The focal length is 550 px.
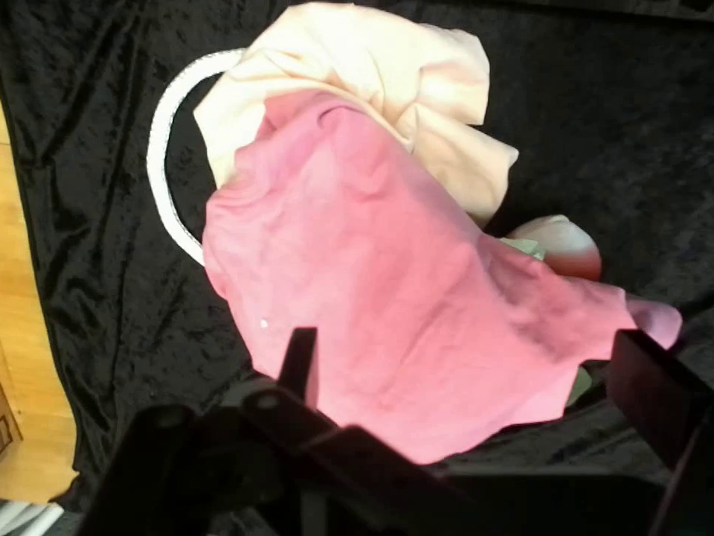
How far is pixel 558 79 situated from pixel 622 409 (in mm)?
300

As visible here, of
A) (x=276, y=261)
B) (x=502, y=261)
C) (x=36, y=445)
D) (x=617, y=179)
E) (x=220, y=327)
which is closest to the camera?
(x=502, y=261)

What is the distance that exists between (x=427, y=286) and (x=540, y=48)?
0.191m

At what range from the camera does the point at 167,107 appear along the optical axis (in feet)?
1.426

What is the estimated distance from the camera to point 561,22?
371 mm

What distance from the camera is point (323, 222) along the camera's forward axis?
1.146 ft

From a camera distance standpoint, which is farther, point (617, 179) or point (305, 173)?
point (617, 179)

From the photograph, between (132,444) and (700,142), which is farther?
(700,142)

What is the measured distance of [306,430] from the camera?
103 mm

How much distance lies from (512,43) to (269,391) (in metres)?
0.346

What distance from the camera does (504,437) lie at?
21.39 inches

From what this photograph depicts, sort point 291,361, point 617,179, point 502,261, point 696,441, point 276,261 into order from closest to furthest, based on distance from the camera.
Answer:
point 696,441, point 291,361, point 502,261, point 276,261, point 617,179

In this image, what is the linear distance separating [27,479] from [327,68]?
1.971 feet

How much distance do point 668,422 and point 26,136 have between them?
0.509 meters

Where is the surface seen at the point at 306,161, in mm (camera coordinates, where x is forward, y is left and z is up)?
(340, 32, 66)

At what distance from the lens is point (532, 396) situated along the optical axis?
1.122ft

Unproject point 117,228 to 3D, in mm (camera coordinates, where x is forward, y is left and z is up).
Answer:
(493, 215, 35)

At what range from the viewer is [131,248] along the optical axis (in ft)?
1.644

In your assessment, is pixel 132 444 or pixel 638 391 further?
pixel 638 391

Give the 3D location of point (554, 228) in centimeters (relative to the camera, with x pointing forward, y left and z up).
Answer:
(39.1, -14.2, 2.9)

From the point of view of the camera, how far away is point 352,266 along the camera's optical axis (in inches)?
13.71

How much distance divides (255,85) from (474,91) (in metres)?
0.152

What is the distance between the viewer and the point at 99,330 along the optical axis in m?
0.546
